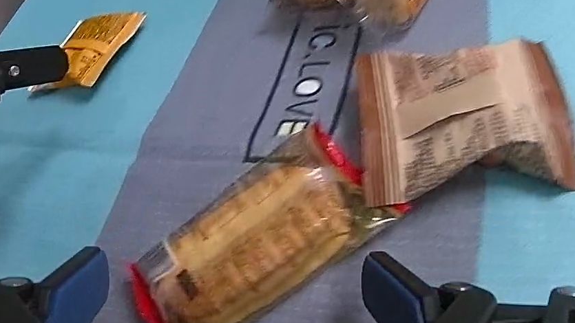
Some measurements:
Check the length of the cracker pack near (257, 236). Roughly is fine. Use a full sentence.
Measured along its longest side, the cracker pack near (257, 236) is about 0.09m.

How far is the folded packet near (456, 110) from where the picture was taken? Roughly is fine. Use a full sentence.
The estimated depth of the folded packet near (456, 110) from the camera is 0.18m.

